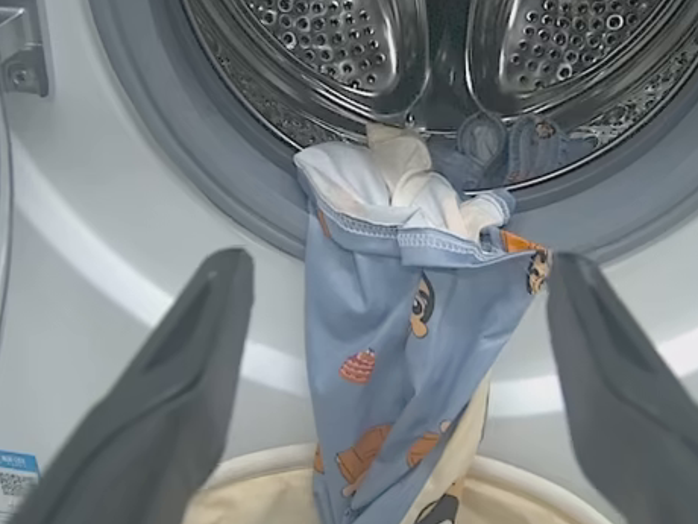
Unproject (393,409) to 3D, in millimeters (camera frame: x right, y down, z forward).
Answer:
(25, 78, 402)

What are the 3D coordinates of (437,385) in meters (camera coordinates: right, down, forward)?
(0.046, 0.063, 0.384)

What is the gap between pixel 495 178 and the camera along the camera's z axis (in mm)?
429

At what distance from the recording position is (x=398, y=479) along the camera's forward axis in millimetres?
407

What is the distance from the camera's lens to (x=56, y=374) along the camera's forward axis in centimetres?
45.3

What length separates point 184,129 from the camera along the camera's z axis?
372mm

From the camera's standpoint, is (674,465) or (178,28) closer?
(674,465)

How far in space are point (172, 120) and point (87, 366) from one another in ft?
0.53

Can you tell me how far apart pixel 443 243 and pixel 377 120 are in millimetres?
113

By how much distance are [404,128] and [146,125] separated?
0.15 metres

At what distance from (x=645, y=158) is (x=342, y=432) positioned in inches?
8.54

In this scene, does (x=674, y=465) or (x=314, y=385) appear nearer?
(x=674, y=465)

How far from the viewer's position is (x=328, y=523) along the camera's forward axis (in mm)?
441

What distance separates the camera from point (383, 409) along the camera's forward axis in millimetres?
403

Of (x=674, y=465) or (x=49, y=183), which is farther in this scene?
(x=49, y=183)

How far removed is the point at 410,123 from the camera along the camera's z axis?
0.44 meters

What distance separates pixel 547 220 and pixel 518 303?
0.199ft

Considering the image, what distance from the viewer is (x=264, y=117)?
16.16 inches

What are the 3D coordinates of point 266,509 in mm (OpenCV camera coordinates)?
(-47, 144, 454)

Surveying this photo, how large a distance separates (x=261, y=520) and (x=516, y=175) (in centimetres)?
25.1

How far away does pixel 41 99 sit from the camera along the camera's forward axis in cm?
36.2
